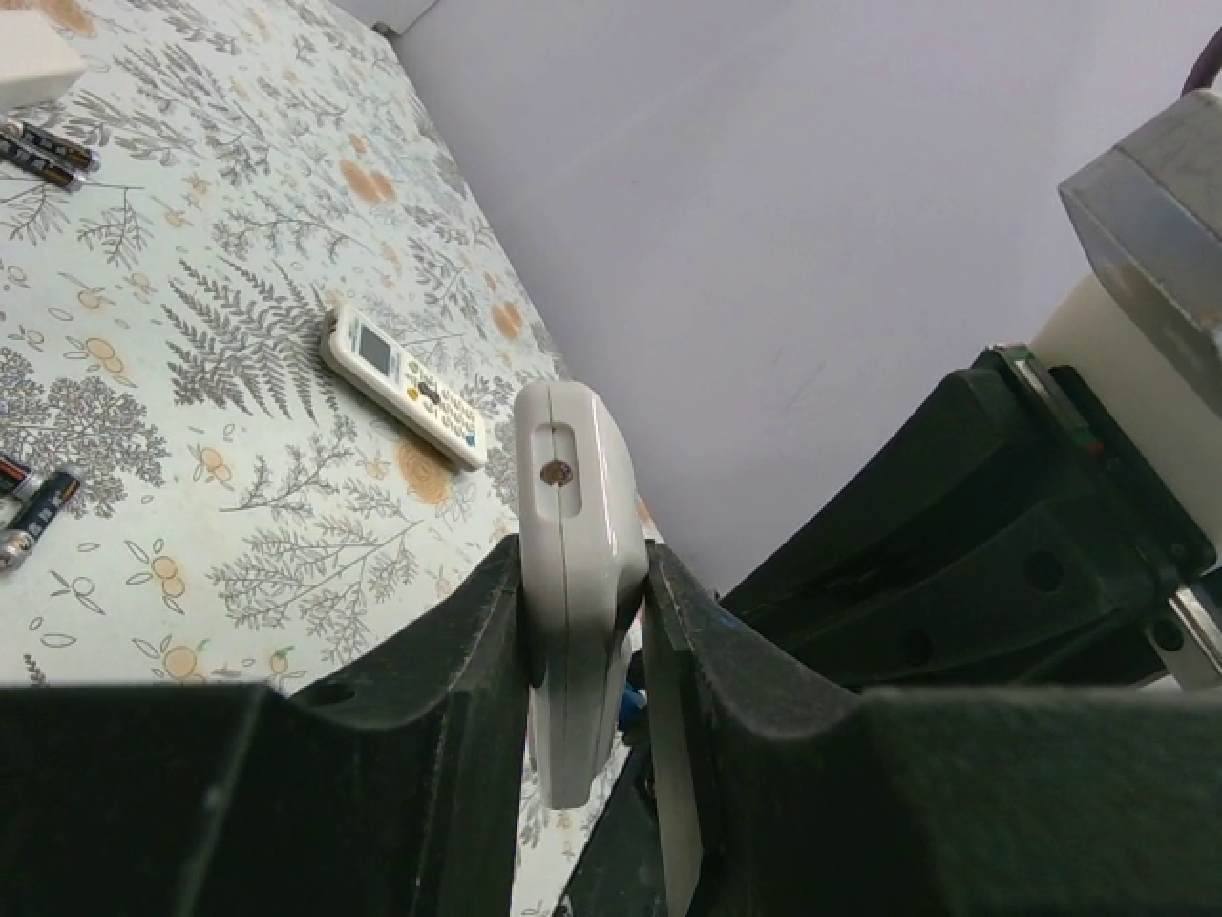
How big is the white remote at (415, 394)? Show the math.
Physical size: about 13.0 cm
Edge pixels: (326, 324), (485, 449)
Size in the image = sqrt((485 - 326)^2 + (449 - 324)^2) = 202 px
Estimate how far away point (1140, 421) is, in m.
0.145
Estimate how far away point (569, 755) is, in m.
0.162
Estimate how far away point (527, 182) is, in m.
0.846
